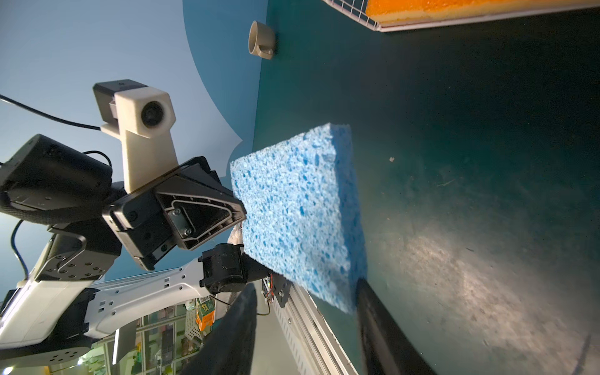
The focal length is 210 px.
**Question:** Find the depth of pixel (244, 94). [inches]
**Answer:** approx. 25.8 inches

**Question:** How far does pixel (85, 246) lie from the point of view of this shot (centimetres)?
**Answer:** approx. 22.5 centimetres

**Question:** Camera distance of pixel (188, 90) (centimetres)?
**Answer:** approx. 59.2 centimetres

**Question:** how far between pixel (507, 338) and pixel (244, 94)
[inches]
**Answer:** approx. 27.1 inches

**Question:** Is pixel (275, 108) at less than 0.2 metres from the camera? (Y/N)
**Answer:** N

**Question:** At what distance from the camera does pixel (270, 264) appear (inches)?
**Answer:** approx. 5.8 inches

